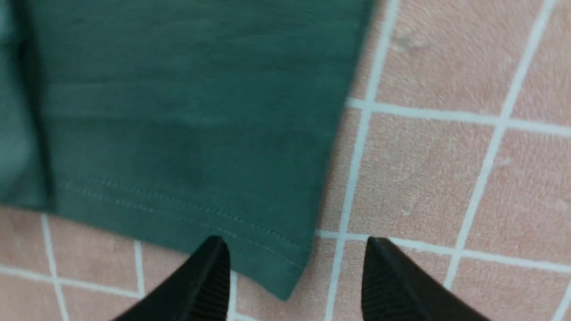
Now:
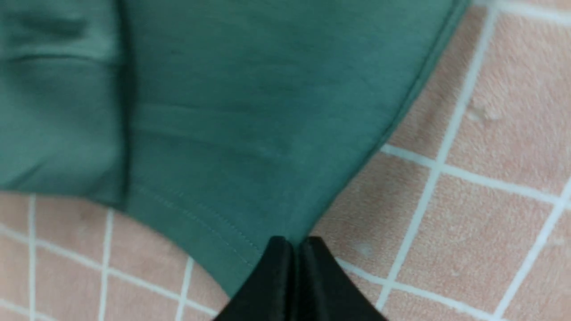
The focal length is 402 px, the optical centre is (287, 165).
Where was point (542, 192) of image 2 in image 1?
[480, 114]
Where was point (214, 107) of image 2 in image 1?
[121, 85]
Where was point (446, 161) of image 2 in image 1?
[375, 99]
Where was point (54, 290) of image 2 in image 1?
[11, 309]
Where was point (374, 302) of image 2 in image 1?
[333, 257]
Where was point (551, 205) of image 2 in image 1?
[492, 126]
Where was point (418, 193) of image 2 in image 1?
[355, 139]
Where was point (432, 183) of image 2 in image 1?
[367, 125]
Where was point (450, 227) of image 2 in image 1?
[394, 168]
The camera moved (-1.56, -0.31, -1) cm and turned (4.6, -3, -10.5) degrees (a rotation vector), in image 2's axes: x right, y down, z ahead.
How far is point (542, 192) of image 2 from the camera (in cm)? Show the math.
In image 1: (480, 114)
Lens distortion: small
With the camera's turn undone = (480, 114) rotated by (-4.6, 3, 10.5) degrees = (509, 184)
Parallax in x = 509 - 542 = -33 px
Pixels from centre = 509 - 287 = 222 px
Depth = (focal length · move right - pixels from centre · move ahead) / parallax = (402 · (-1.56) - 222 · (-1)) / (-33) = (-627.12 - (-222)) / (-33) = -405.12 / (-33) = 12.3 cm
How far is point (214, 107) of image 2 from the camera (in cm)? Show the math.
In image 1: (121, 85)
Lens distortion: small
With the camera's turn undone = (121, 85) rotated by (-4.6, 3, 10.5) degrees = (161, 93)
Parallax in x = 161 - 214 = -53 px
Pixels from centre = 161 - 287 = -126 px
Depth = (focal length · move right - pixels from centre · move ahead) / parallax = (402 · (-1.56) - (-126) · (-1)) / (-53) = (-627.12 - 126) / (-53) = -753.12 / (-53) = 14.2 cm
